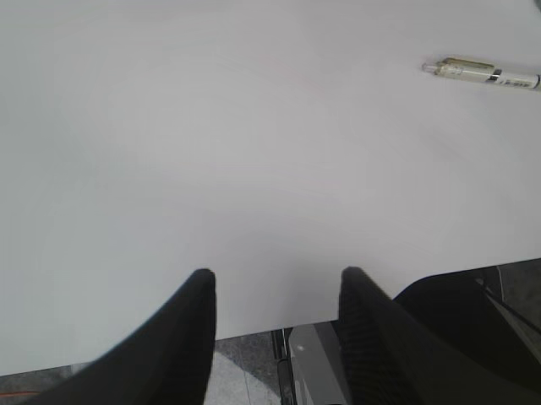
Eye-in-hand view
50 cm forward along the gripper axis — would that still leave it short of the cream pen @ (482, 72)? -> no
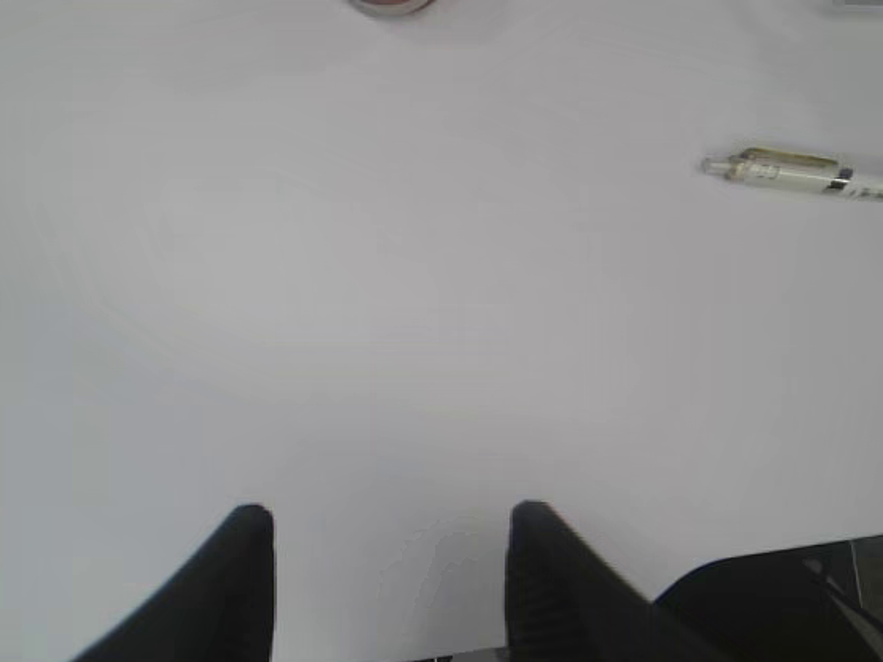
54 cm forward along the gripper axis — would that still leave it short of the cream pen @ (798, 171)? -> no
